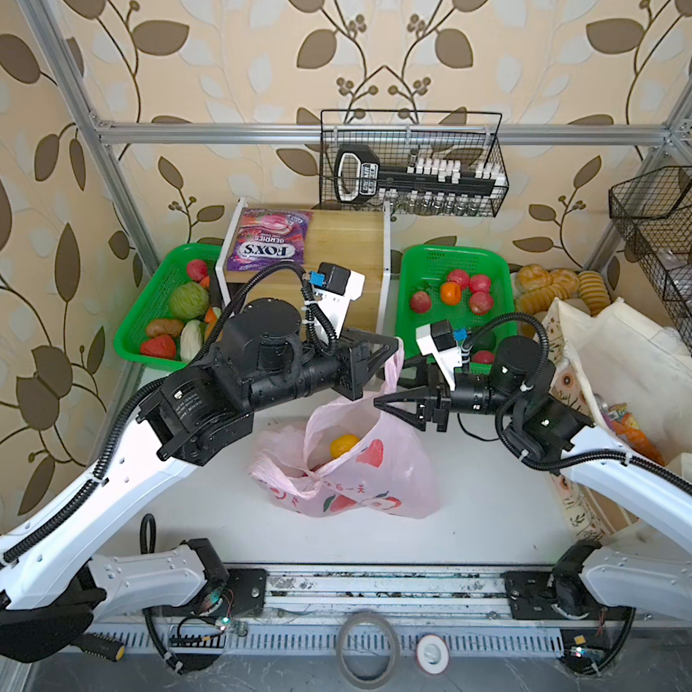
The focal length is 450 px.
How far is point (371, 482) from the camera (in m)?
0.695
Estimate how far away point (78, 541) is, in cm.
38.8
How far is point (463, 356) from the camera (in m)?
0.602
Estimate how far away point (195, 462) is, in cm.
42.5
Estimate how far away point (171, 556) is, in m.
0.614
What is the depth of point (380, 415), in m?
0.642
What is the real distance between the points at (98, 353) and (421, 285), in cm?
78.3
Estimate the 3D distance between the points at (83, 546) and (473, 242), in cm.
104.8
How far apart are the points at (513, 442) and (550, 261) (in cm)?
77.9
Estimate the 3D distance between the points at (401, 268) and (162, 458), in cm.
82.2
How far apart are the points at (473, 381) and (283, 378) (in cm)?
28.7
